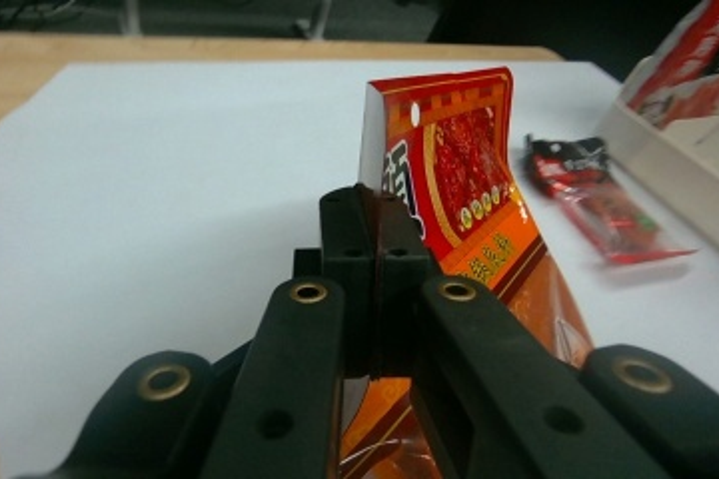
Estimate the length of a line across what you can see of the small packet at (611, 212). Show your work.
Actual size ≈ 14.2 cm
Opposite edges: (553, 142), (651, 260)
Size in pixels = √((651 - 553)² + (260 - 142)²) = 153 px
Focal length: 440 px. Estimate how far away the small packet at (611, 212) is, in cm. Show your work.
Depth = focal length · actual size / size in pixels = 440 · 14.2 / 153 = 40.8 cm
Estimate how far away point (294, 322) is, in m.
0.069
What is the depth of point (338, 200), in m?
0.121
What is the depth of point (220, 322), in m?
0.222
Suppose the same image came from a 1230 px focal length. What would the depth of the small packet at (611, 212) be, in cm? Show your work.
Depth = focal length · actual size / size in pixels = 1230 · 14.2 / 153 = 114.2 cm
